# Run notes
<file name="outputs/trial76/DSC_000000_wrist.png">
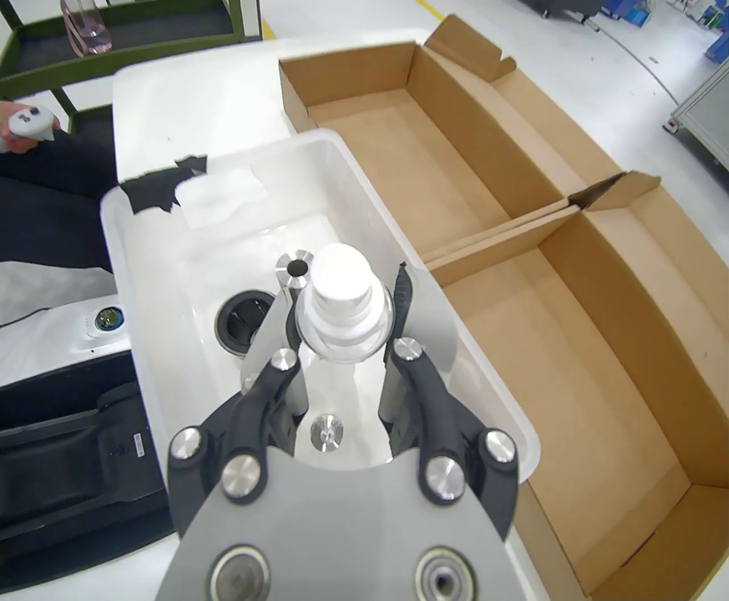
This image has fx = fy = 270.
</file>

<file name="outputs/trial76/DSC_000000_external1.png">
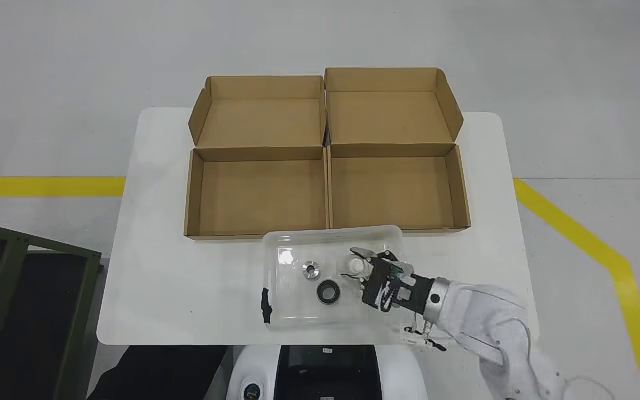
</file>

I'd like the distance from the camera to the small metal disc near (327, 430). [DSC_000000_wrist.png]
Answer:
23.6 cm, roughly.
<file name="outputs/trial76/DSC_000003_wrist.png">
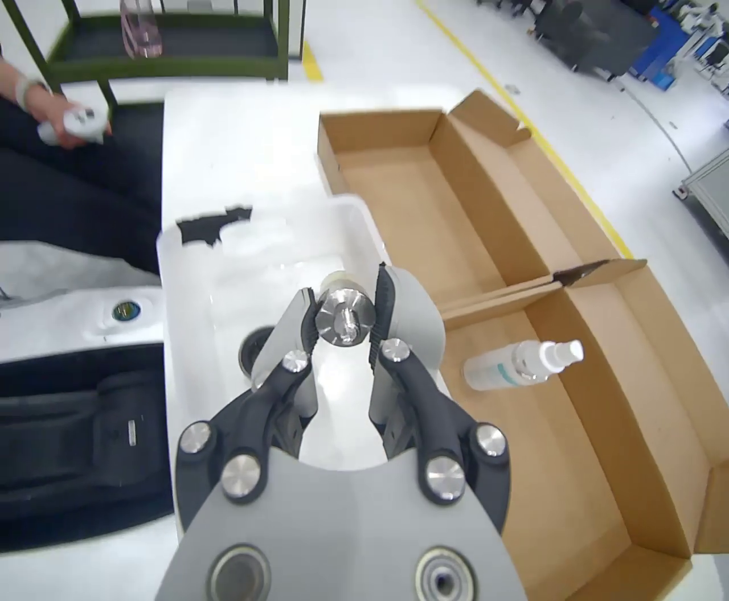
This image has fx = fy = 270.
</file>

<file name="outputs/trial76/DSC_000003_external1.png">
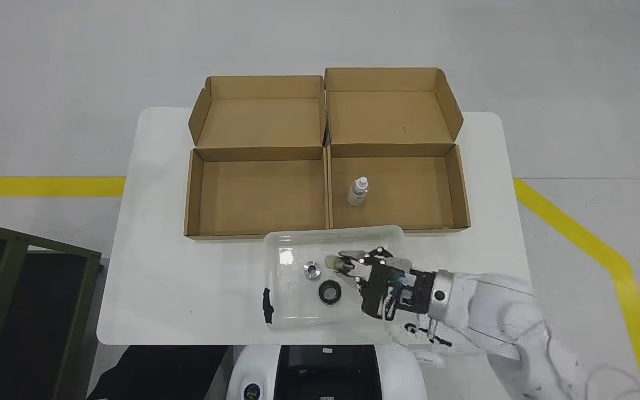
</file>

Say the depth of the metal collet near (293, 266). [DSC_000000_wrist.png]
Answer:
It's about 23.7 cm away.
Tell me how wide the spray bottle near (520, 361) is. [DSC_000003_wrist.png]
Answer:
Maybe 4.0 cm.
